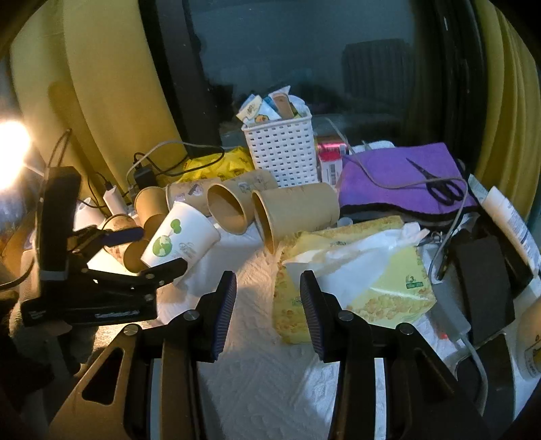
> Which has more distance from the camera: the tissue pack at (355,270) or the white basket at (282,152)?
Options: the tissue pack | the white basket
the white basket
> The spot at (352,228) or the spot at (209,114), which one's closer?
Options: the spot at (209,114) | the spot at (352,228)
the spot at (352,228)
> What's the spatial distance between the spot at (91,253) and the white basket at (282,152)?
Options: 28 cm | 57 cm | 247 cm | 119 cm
28 cm
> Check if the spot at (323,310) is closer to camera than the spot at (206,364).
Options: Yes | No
Yes
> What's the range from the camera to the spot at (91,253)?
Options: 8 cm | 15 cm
15 cm
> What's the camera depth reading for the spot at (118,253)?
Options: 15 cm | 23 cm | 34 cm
23 cm
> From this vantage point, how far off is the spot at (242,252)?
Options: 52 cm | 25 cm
25 cm
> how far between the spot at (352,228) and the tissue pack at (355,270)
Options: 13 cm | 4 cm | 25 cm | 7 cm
7 cm
